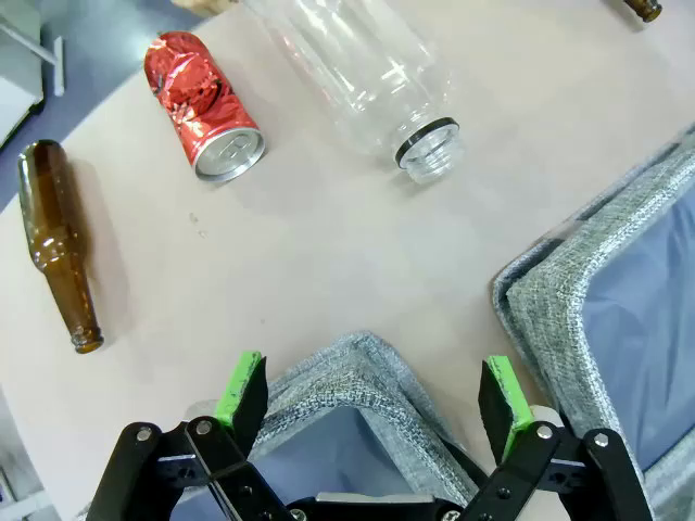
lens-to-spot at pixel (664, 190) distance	0.125 m.
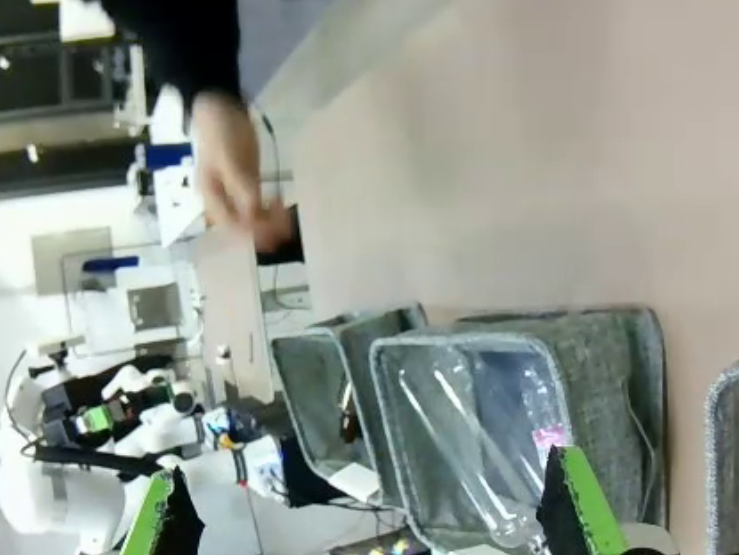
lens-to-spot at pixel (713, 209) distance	0.386 m.
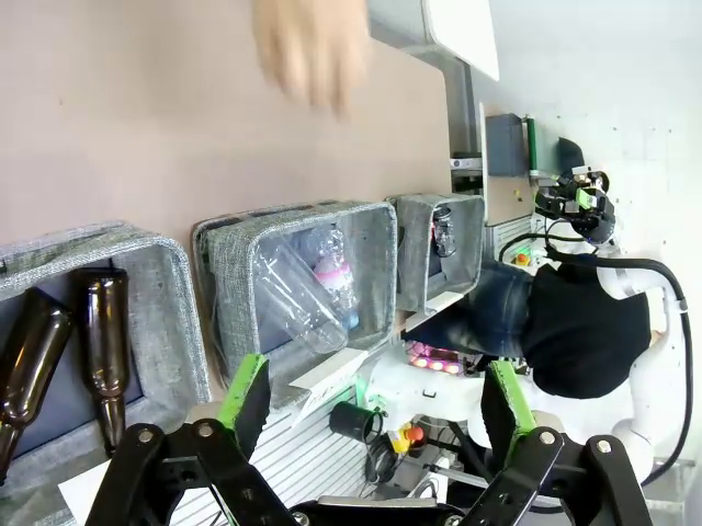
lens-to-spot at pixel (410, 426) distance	1.095 m.
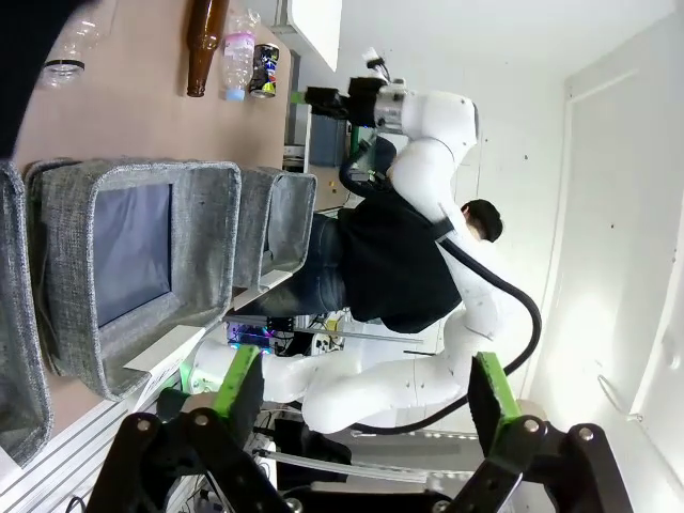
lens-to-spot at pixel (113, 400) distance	0.315 m.
